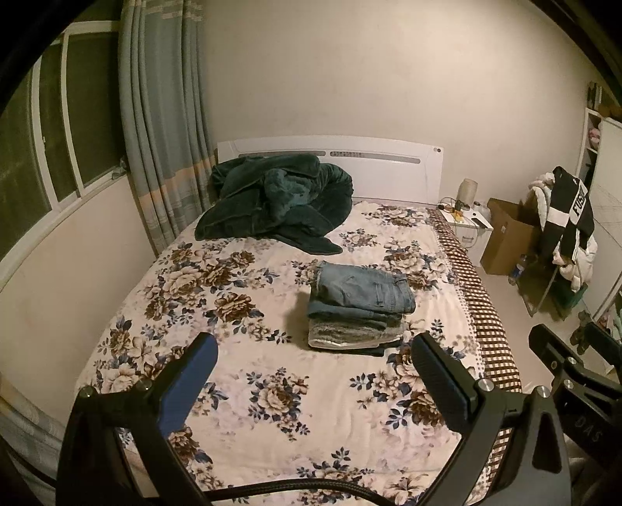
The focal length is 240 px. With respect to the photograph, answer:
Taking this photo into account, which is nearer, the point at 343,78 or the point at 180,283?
the point at 180,283

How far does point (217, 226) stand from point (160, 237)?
519mm

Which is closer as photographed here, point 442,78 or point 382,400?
point 382,400

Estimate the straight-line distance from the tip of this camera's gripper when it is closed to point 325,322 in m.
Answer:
0.671

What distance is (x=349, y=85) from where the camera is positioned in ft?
4.989

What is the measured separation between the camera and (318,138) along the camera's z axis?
182.1 cm

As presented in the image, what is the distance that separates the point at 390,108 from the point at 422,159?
52.3 cm

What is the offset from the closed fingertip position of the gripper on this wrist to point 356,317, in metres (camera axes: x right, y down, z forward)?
(0.141, 0.136, 0.620)

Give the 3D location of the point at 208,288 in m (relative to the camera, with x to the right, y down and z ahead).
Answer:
(-0.518, 0.122, 1.112)

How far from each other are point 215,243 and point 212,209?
29.2cm

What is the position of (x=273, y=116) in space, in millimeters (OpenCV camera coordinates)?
(-339, -1269, 1750)

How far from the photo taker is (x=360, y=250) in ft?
4.532

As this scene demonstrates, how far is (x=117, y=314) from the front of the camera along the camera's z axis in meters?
0.928

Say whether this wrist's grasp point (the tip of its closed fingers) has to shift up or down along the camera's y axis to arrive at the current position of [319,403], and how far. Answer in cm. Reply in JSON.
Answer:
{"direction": "down", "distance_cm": 42.6}

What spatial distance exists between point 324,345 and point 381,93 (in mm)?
1889

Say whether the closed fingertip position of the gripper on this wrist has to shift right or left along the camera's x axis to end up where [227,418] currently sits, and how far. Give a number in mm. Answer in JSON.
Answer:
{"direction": "left", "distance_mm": 284}

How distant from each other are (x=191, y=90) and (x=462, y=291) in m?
2.423

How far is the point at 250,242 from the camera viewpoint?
141.2cm

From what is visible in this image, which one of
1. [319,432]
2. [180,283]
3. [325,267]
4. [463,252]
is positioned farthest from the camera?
[463,252]

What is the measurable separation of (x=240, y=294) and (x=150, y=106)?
4.663 ft

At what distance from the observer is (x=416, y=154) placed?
1768 millimetres

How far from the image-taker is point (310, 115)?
1.724 meters

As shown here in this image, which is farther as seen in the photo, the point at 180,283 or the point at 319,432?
the point at 180,283

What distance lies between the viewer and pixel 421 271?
1207 mm

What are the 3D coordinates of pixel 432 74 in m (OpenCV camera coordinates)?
(0.986, -1.563, 1.313)

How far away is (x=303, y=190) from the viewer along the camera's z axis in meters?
1.516

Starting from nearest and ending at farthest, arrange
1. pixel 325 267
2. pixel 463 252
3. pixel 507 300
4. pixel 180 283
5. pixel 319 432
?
pixel 319 432, pixel 325 267, pixel 180 283, pixel 463 252, pixel 507 300
